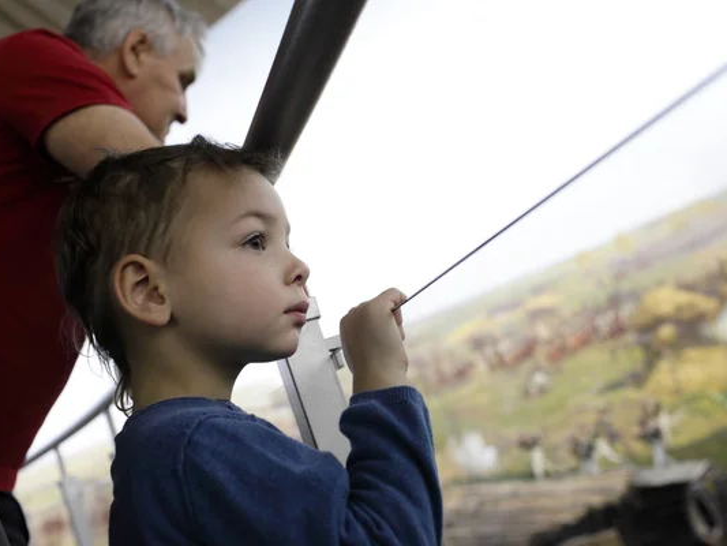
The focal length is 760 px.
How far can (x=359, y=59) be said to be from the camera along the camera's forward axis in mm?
729

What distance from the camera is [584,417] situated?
562 mm

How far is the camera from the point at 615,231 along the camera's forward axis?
561mm

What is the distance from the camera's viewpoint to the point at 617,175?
0.54m

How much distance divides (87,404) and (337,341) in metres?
1.19

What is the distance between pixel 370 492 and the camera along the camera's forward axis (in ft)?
1.60

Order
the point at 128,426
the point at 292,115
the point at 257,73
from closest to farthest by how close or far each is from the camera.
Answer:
the point at 128,426 < the point at 292,115 < the point at 257,73

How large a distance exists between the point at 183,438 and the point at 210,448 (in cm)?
2

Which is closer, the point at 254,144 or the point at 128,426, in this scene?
the point at 128,426

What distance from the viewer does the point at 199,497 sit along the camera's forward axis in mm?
481

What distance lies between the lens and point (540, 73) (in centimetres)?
61

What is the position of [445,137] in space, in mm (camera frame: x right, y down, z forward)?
(76, -126, 707)

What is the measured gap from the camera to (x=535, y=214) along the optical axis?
0.55m

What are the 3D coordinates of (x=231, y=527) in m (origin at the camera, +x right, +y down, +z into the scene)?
(-0.08, 0.16, 0.48)

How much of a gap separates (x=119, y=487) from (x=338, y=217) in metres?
0.33

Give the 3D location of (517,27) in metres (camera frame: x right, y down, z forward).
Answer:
(0.13, -0.21, 0.65)

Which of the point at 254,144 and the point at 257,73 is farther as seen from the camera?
the point at 257,73

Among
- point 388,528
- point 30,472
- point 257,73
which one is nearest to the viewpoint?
point 388,528

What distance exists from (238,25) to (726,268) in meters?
2.24

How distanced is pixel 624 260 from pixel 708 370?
0.11m

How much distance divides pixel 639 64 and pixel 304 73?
251 millimetres

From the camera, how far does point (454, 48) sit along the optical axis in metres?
0.76
